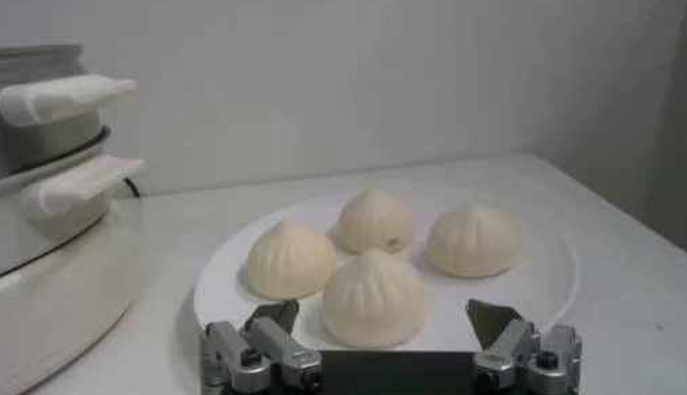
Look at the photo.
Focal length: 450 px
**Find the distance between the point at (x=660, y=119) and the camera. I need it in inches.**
27.7

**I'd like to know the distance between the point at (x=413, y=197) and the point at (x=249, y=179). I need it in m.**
0.266

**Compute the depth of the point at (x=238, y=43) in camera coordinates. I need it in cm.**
62.6

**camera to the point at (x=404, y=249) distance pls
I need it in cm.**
44.6

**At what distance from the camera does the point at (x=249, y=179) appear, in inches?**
27.5

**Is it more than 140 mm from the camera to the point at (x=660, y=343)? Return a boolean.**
true

